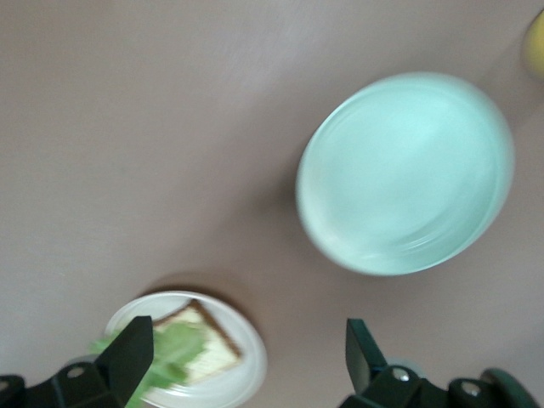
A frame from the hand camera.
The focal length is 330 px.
breadth of the mint-green plate - 8.6 in
further back: the bread slice or the mint-green plate - The bread slice
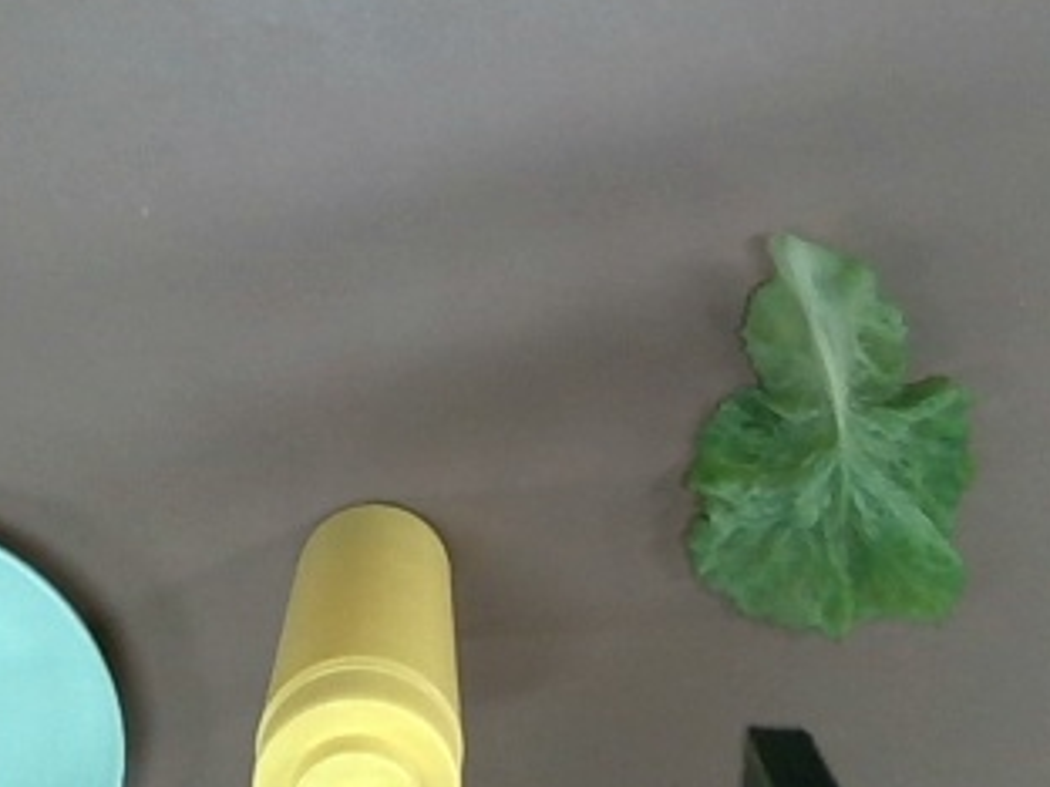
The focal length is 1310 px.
breadth of the lettuce leaf - 4.2 in
